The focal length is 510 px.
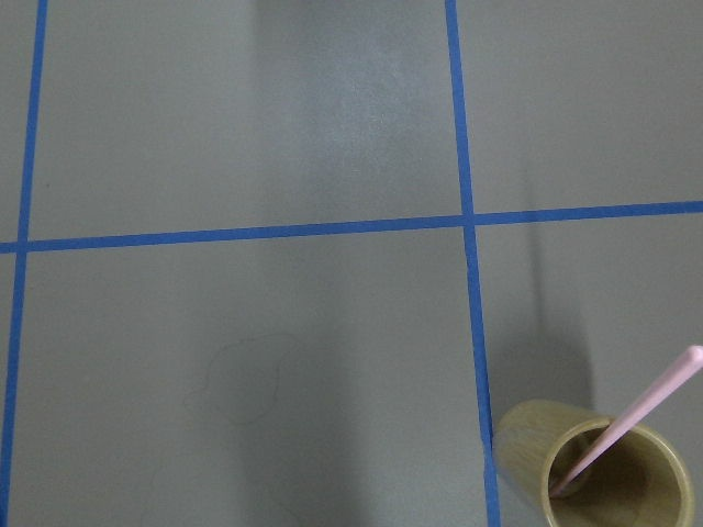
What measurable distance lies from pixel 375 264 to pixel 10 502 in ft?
1.19

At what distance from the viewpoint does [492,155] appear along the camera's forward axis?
1.462 ft

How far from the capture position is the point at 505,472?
0.37 metres

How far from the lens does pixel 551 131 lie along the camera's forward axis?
44.6 centimetres

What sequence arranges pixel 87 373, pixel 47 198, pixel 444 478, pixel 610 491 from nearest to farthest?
pixel 610 491, pixel 444 478, pixel 87 373, pixel 47 198

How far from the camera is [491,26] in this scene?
1.529ft

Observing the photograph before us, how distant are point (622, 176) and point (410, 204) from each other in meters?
0.18

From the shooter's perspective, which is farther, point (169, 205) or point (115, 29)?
point (115, 29)

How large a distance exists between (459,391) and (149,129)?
1.188ft

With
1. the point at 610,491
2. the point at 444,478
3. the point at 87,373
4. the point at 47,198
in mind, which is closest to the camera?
the point at 610,491

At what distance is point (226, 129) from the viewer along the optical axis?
0.47 metres

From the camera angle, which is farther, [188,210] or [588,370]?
[188,210]

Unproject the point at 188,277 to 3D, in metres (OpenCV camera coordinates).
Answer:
(-0.144, 0.013, 0.444)

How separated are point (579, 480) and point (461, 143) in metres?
0.29

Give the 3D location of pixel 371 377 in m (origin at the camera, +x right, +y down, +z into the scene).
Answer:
(0.016, 0.095, 0.420)

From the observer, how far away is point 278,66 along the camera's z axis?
0.47m

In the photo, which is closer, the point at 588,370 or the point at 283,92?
the point at 588,370

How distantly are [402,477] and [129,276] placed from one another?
0.29 metres

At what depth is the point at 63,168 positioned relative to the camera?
469 mm

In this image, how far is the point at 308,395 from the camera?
421 mm

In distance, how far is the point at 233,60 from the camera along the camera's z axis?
18.77 inches

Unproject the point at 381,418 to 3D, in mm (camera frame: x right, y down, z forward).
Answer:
(24, 128, 414)

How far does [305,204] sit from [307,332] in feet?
0.37
